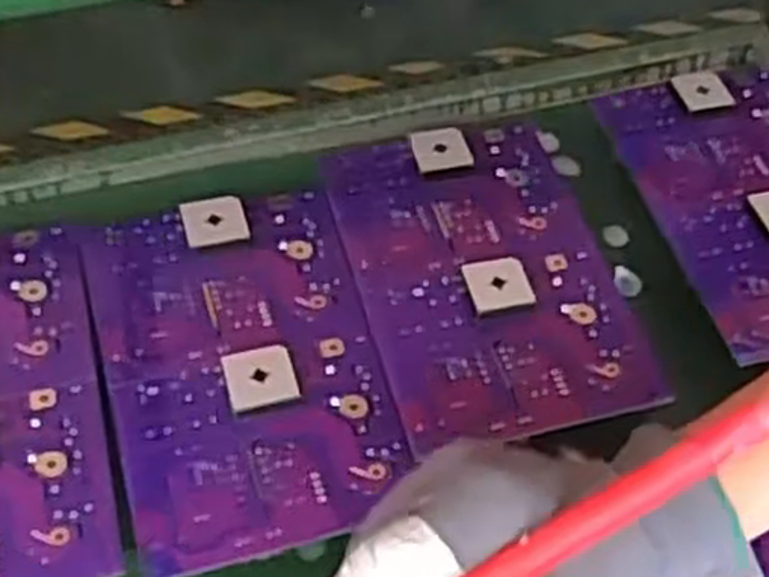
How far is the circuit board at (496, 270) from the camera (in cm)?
55.0
